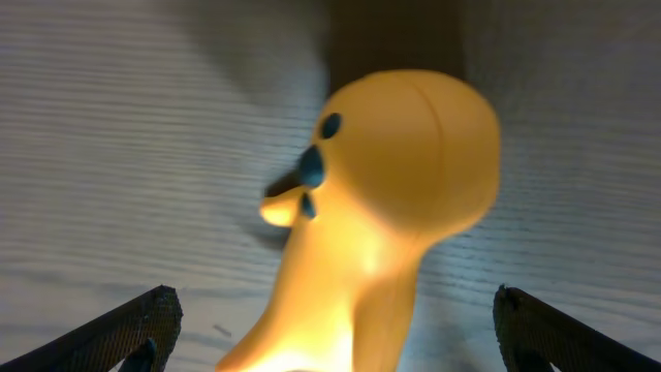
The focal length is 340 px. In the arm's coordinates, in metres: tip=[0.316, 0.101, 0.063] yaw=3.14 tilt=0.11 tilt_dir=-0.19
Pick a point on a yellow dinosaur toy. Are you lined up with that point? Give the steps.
Yellow dinosaur toy: at (400, 160)
Spot straight below the gripper: (337, 264)
Offset right in the picture: about 0.017 m
Offset up in the picture: about 0.038 m
Picture right, in the arm's axes = (cos(yaw), sin(yaw)) = (cos(3.14), sin(3.14)) = (-1.000, 0.002)
Picture up, in the arm's axes = (-sin(yaw), cos(yaw)) = (-0.002, -1.000)
Move = offset right * picture right + offset up * picture up = 0.017 * (-1.000, 0.002) + 0.038 * (-0.002, -1.000) = (-0.017, -0.038) m
Target = tip + move = (0.316, 0.101) + (-0.017, -0.038) = (0.299, 0.063) m
Distance to move = sqrt((-0.017)^2 + (-0.038)^2) = 0.042 m
Lined up (within 0.02 m)? 0.042 >= 0.02, so no
